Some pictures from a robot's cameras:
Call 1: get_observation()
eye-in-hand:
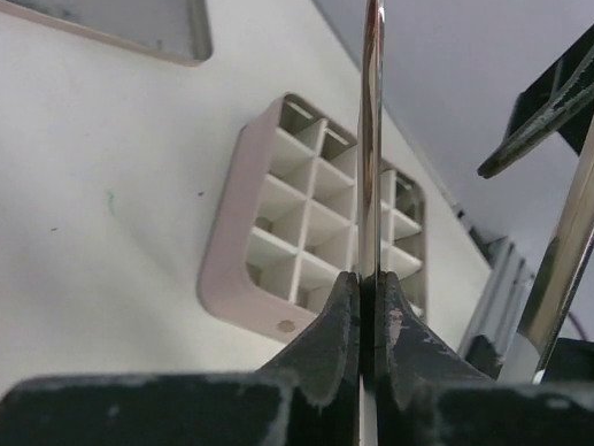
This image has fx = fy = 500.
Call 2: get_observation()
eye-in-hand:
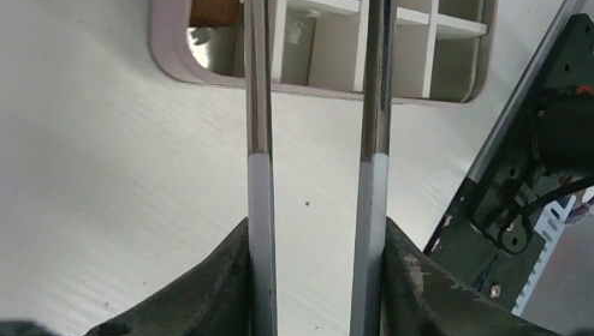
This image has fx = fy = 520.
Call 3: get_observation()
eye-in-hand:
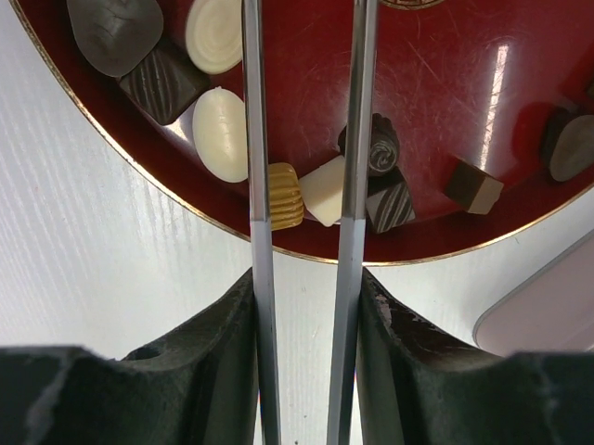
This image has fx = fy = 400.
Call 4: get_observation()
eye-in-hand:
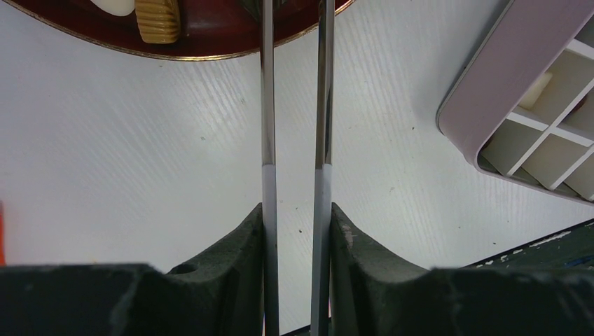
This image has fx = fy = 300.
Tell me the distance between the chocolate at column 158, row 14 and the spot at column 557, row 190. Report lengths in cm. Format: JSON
{"answer_cm": 31.0}
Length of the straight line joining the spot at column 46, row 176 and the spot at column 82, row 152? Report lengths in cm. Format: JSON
{"answer_cm": 3.8}
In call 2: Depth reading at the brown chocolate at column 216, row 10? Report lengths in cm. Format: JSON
{"answer_cm": 24.3}
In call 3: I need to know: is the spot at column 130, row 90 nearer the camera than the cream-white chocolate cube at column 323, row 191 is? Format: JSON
{"answer": true}
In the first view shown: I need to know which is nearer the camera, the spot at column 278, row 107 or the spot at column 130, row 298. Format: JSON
{"answer": "spot at column 130, row 298"}
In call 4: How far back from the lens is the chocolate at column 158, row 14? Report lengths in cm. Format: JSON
{"answer_cm": 16.4}
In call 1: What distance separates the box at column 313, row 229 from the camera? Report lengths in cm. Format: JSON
{"answer_cm": 40.0}
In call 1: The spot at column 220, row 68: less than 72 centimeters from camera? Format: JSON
{"answer": true}
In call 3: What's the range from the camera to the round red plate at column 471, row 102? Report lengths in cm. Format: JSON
{"answer_cm": 19.3}
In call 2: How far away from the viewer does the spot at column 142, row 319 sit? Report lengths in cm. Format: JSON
{"answer_cm": 7.9}
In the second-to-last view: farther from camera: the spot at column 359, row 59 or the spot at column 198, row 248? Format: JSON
{"answer": "spot at column 198, row 248"}
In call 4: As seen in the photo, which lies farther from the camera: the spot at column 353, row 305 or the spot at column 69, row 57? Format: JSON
{"answer": "spot at column 69, row 57"}
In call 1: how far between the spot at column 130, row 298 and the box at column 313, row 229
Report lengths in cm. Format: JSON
{"answer_cm": 14.2}
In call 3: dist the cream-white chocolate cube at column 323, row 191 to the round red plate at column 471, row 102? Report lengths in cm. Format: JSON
{"answer_cm": 8.7}
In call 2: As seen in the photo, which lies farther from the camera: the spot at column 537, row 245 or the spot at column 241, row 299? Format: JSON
{"answer": "spot at column 537, row 245"}
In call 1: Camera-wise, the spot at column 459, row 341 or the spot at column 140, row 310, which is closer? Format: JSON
{"answer": "spot at column 140, row 310"}
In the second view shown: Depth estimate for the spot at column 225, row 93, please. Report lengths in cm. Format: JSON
{"answer_cm": 28.0}
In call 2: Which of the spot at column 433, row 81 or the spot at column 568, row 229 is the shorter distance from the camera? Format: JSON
{"answer": "spot at column 433, row 81"}
